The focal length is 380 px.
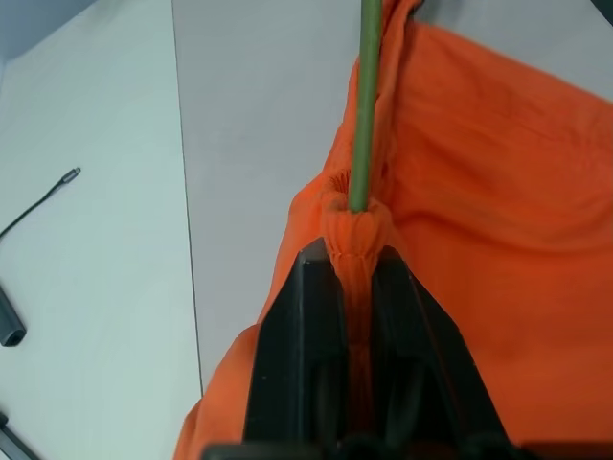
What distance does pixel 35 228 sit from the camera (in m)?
0.468

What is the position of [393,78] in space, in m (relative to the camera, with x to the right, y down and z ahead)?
(0.058, -0.103, 0.255)

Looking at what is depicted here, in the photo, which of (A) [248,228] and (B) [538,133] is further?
(A) [248,228]

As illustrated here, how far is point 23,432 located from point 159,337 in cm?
18.5

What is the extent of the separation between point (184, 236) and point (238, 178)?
2.93 inches

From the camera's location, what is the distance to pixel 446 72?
0.855 feet

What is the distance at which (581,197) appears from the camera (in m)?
0.212

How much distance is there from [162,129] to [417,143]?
301 millimetres

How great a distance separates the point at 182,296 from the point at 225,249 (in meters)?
0.056

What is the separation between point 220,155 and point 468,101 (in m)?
0.228

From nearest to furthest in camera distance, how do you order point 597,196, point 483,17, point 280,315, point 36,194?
point 280,315, point 597,196, point 483,17, point 36,194

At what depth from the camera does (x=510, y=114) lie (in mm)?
241

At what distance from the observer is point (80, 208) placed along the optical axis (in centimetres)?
44.2

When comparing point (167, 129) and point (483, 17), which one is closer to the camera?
point (483, 17)

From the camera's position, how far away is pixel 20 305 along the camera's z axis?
1.418 feet

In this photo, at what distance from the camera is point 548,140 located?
23.0 centimetres

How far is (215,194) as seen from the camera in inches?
14.12

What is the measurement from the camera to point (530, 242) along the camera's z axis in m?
0.209

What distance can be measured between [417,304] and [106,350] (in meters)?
0.364

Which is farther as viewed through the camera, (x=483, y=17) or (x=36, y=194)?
(x=36, y=194)

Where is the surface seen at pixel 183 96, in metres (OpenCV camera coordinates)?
(-0.141, -0.154, 0.431)

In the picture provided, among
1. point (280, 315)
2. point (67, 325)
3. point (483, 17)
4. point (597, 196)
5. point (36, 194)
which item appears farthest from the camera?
point (36, 194)

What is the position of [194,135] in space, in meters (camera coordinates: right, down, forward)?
(-0.118, -0.100, 0.399)
